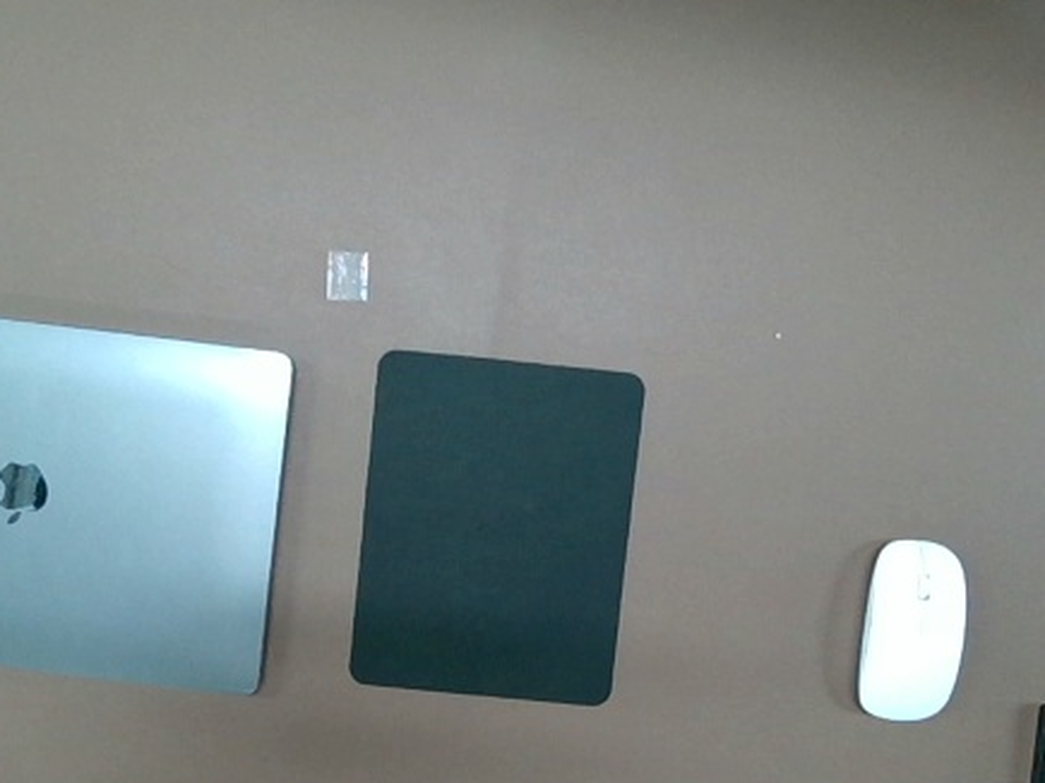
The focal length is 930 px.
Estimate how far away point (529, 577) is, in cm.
57.4
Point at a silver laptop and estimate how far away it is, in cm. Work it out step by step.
Position in the image: (10, 493)
Opposite edges: (6, 664), (46, 325)
Apparent size = sqrt((46 - 6)^2 + (664 - 325)^2) = 341 px
Physical size: about 20.8 cm
Distance = focal length * physical size / apparent size = 930 * 20.8 / 341 = 56.7 cm
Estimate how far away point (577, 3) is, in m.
0.554
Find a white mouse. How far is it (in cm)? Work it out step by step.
Position in the image: (914, 630)
Opposite edges: (904, 718), (924, 542)
Apparent size = sqrt((924 - 904)^2 + (718 - 542)^2) = 177 px
Physical size: about 11.0 cm
Distance = focal length * physical size / apparent size = 930 * 11.0 / 177 = 57.8 cm
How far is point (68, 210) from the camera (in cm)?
55.9
